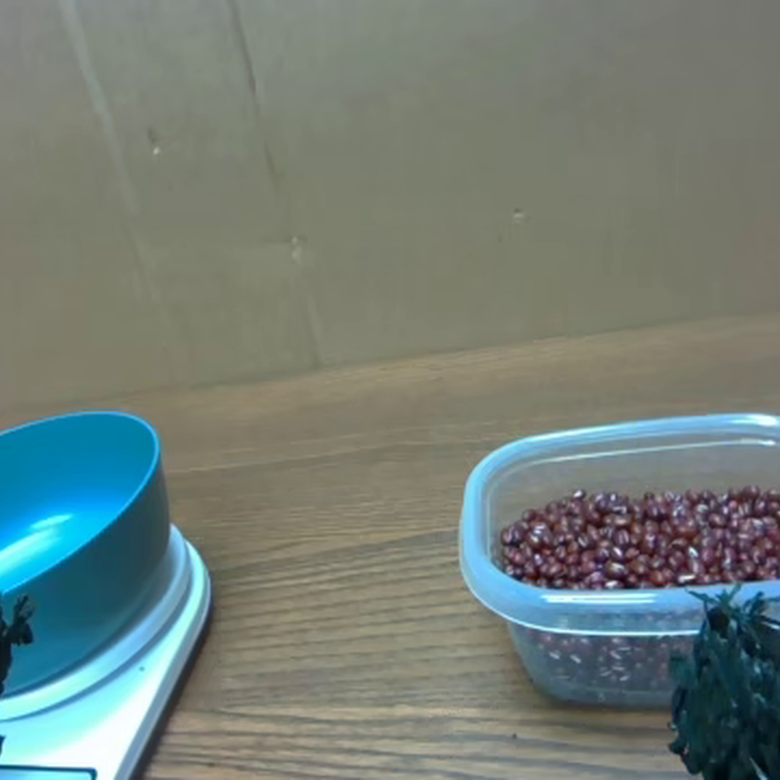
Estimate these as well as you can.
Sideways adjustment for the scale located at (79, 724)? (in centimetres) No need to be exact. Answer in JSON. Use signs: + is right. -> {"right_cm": -12}
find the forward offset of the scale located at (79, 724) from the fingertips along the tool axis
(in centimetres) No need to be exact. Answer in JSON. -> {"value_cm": 14}
